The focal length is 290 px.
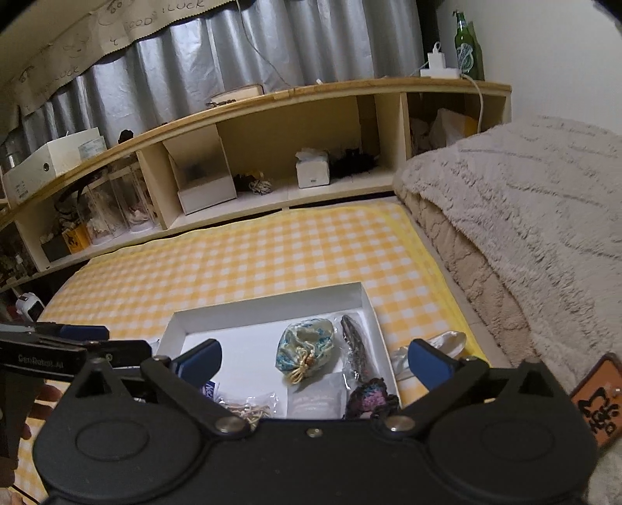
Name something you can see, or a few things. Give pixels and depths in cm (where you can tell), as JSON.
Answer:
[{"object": "grey sachet", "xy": [317, 402], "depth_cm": 30.3}, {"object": "bagged cord", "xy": [245, 410]}, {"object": "shallow white box", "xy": [272, 303], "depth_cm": 44.0}, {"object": "pale blue drawstring pouch", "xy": [307, 348], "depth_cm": 34.7}, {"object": "clear plastic bag", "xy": [447, 344]}, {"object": "wooden shelf", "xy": [272, 155], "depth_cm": 89.2}]

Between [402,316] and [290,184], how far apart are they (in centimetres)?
57.0

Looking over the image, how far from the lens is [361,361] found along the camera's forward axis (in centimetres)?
34.6

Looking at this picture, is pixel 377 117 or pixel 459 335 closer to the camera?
pixel 459 335

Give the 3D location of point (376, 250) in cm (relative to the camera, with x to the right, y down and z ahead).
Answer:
(11.5, -3.7, 55.8)

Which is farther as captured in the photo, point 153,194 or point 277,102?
point 153,194

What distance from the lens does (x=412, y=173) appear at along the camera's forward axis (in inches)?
22.42

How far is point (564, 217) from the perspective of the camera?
257 mm

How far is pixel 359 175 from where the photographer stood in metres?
0.840

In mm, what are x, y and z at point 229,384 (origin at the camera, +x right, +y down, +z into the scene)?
(-121, 159, 366)

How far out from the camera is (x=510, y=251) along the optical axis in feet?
1.081

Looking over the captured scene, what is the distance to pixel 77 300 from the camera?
22.52 inches

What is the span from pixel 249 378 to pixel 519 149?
54.4 centimetres

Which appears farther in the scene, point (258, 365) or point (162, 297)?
point (162, 297)

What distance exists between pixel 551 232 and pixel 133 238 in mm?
990

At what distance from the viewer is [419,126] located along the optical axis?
0.816 m

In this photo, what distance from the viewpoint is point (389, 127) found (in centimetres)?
75.4

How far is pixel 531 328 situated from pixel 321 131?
82.8cm
